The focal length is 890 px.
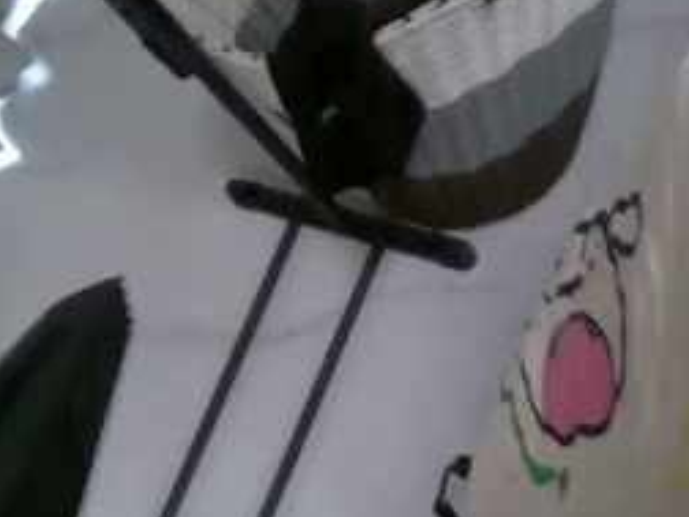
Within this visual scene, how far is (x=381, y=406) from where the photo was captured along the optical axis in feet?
3.888

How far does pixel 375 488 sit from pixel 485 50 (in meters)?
0.576

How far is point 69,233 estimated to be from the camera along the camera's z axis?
145.9cm

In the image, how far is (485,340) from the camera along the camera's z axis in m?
1.171

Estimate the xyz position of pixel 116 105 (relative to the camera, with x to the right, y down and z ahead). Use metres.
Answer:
(-0.376, -0.251, 1.520)

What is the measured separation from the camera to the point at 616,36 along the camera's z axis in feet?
4.127

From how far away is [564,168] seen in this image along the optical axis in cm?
120.3

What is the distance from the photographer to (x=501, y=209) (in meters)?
1.190

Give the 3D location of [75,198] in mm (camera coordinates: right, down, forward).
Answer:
(-436, -95, 1482)

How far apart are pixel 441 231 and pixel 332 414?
0.970ft

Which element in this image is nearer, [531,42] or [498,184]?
[531,42]

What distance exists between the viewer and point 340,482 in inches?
45.84

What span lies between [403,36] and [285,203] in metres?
0.513

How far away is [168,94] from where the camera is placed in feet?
4.893

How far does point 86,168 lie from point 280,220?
379mm

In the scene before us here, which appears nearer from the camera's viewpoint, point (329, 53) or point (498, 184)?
point (329, 53)

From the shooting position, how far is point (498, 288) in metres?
1.191

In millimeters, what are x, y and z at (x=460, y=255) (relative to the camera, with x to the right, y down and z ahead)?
(162, -1, 1215)

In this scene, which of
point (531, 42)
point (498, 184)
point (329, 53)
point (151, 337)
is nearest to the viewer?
point (329, 53)

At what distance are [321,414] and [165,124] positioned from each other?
0.565 metres

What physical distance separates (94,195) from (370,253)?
0.496 metres

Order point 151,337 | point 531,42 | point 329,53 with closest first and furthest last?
point 329,53 < point 531,42 < point 151,337
